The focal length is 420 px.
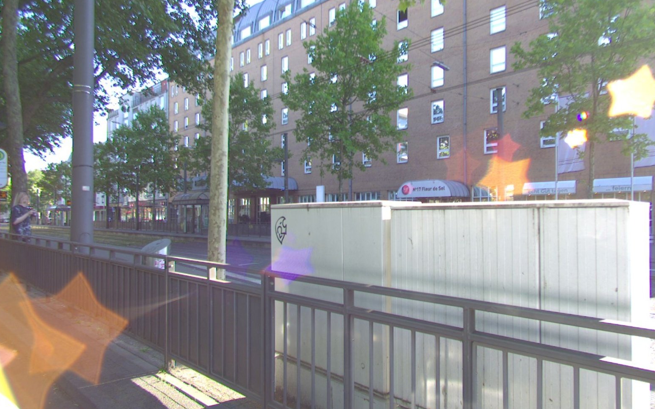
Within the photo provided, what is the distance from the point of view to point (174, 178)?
132 ft

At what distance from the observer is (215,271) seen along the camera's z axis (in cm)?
1092

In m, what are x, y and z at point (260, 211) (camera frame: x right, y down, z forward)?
(-7.83, 0.76, 49.53)

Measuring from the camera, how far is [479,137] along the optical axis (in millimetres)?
29781

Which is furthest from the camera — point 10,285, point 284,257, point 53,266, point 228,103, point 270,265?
point 284,257

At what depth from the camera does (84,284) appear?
5.82 meters

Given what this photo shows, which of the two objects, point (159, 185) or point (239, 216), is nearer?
point (159, 185)

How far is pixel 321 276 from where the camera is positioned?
1131 cm

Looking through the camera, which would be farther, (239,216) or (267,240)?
(239,216)

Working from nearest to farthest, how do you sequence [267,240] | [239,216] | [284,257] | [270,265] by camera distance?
1. [267,240]
2. [270,265]
3. [284,257]
4. [239,216]

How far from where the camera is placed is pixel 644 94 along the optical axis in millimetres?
11458

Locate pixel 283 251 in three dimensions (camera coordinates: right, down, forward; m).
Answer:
(-2.09, 2.22, 20.35)

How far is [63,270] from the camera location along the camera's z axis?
6125mm

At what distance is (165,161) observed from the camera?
1628 inches

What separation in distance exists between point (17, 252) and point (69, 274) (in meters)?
3.59

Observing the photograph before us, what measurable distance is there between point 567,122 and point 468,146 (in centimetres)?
1714

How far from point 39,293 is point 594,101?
1557 cm

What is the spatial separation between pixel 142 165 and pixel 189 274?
3372 cm

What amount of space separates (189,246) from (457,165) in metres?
19.5

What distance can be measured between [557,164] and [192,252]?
73.0ft

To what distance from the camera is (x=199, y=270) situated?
1099cm

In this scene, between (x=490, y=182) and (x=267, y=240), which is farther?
(x=490, y=182)

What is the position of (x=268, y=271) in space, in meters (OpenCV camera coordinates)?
(-1.74, 1.91, 12.50)
